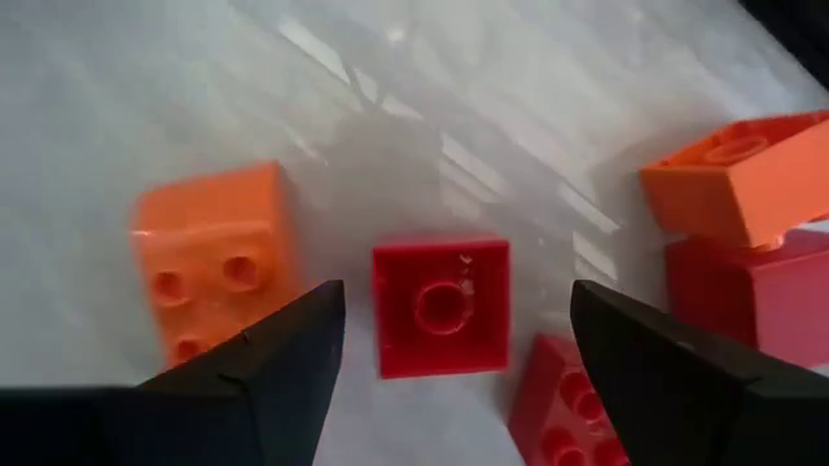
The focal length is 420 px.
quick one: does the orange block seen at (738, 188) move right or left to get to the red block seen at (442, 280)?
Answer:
left
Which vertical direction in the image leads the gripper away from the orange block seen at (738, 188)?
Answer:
down
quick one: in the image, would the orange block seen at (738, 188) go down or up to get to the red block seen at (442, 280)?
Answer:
down
